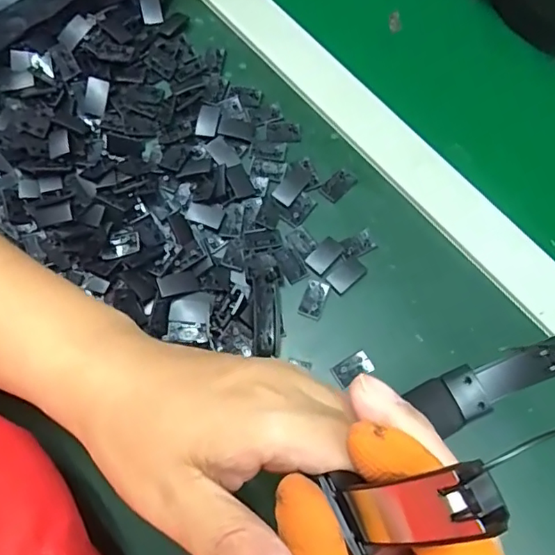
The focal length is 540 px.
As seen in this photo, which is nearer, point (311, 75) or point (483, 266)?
point (483, 266)

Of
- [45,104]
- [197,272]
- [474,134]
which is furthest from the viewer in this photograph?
[474,134]

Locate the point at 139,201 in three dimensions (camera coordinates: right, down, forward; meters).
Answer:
(-0.096, -0.053, 0.373)

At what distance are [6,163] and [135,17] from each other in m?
0.150

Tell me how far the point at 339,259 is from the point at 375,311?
0.043 metres

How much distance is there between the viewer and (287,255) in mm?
368

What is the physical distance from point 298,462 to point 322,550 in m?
0.024

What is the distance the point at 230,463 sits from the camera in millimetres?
169

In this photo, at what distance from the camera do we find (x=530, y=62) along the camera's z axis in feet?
1.488

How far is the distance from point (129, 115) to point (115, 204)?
0.076 m

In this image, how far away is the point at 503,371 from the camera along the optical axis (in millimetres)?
251

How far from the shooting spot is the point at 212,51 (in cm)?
41.8

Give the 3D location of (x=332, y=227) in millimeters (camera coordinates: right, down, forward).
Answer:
(38, -35, 375)

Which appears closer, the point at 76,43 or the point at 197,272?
the point at 197,272

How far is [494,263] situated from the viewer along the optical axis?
0.363 m

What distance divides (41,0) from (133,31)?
0.217 feet

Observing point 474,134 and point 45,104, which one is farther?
point 474,134

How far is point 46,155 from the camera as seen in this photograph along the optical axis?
1.239 feet

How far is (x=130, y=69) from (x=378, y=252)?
23.2 centimetres

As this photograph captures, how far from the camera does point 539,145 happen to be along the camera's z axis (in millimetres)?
495

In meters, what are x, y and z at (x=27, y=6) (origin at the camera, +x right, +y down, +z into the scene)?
(-0.180, -0.196, 0.387)

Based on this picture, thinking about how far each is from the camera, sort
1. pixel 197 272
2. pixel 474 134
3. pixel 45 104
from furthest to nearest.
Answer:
1. pixel 474 134
2. pixel 45 104
3. pixel 197 272

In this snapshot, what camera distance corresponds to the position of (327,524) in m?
0.151
